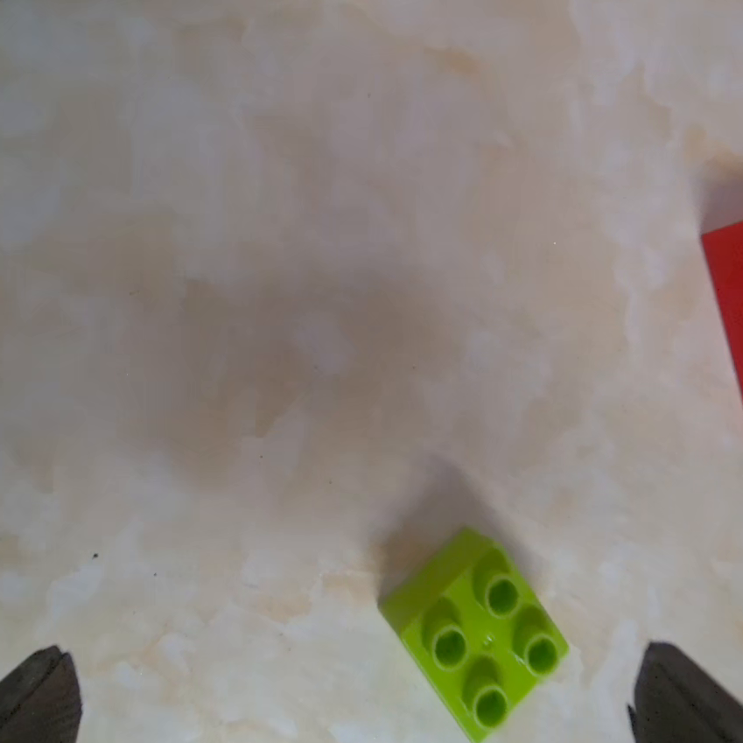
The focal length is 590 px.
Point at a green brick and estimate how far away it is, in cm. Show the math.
Location: (482, 639)
Opposite edges: (422, 670), (533, 593)
Span in the image = √((533 − 422)² + (670 − 593)²) = 135 px
True span ≈ 3.1 cm
Depth = focal length × true span ÷ span in the image = 590 × 3.1 ÷ 135 = 13.5 cm
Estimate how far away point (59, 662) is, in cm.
9.3
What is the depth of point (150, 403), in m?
0.143
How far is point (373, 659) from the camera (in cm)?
15.0
